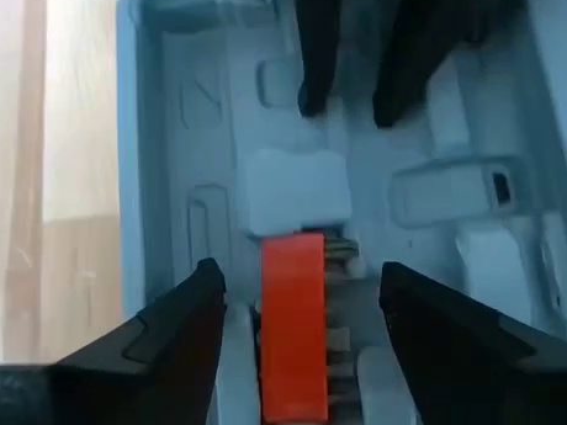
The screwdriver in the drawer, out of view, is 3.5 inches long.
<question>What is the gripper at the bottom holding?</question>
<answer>It doesn't appear to be holding anything; its fingers are open on either side of the red piece.</answer>
<question>What distance is pixel [565, 81] from the camera at (inches)? Roughly is fine. Tell me briefly.</question>
<answer>In camera coordinates, pixel [565, 81] has a depth of 4 inches.</answer>
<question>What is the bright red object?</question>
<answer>It is a narrow rectangular piece that looks like a holder for small bits.</answer>
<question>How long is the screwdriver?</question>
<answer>The screwdriver is 3.5 inches long.</answer>
<question>What's the depth to the red bit holder near [292, 324] (inches)? Roughly is fine. Answer in a sentence.</question>
<answer>From the viewpoint of this photo, the red bit holder near [292, 324] is 4 inches away.</answer>
<question>How far is pixel [386, 58] from where the picture was taken (inches)? Roughly is fine. Answer in a sentence.</question>
<answer>The estimated depth of pixel [386, 58] from the camera is 5 inches.</answer>
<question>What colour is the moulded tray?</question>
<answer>Light blue-grey.</answer>
